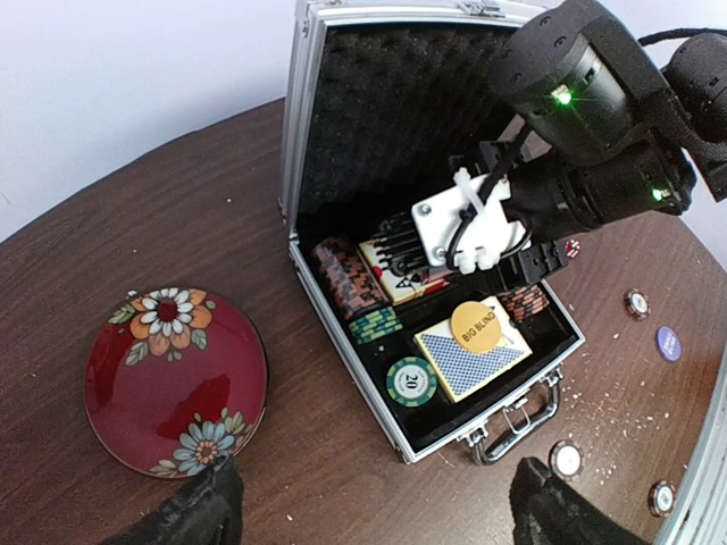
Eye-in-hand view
Exceeds 6.3 centimetres in width: the green chip at pixel (410,379)? Reply YES or NO.
Answer:
NO
The yellow disc: how wide? Tell me briefly.
Answer:
I'd estimate 4.6 centimetres.
At what distance from the camera does the yellow disc appear? Tell me briefly.
Answer:
About 31.4 centimetres.
